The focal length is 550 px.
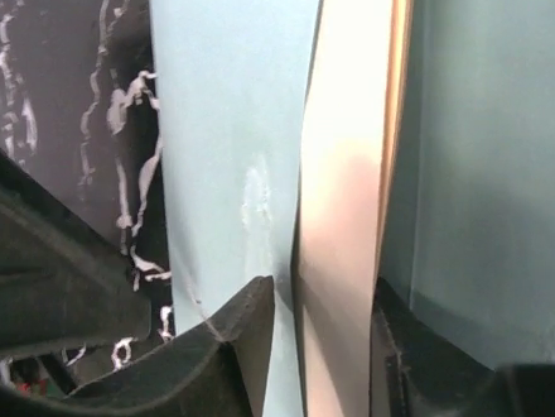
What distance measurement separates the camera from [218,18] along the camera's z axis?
17.0cm

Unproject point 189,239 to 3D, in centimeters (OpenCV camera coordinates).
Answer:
(-3.2, 1.2, 21.1)

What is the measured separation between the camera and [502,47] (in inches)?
4.31

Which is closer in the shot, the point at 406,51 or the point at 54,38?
the point at 406,51

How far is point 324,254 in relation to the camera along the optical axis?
0.147m

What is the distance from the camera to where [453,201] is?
4.95 inches

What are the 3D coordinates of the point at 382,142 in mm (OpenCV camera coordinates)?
(25, -15, 126)

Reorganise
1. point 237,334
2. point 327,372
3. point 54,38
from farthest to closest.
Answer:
point 54,38 → point 327,372 → point 237,334

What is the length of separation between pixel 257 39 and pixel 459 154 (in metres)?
0.069

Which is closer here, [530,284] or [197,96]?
[530,284]

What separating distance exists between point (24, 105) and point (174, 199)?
0.417ft

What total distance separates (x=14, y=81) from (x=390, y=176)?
0.235 meters

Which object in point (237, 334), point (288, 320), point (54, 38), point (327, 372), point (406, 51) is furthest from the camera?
point (54, 38)

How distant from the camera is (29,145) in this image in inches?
11.78

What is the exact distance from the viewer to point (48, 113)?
27.4 centimetres

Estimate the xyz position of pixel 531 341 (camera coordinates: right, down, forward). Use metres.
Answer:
(0.059, 0.031, 0.120)

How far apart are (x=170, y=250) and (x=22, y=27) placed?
0.135m

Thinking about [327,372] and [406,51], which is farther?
[327,372]

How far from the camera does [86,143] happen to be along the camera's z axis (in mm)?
254

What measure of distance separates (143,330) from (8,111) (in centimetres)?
18.0

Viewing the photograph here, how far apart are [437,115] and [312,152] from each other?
0.036m

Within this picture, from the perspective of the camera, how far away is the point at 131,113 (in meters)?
0.221

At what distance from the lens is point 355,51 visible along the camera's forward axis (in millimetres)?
130
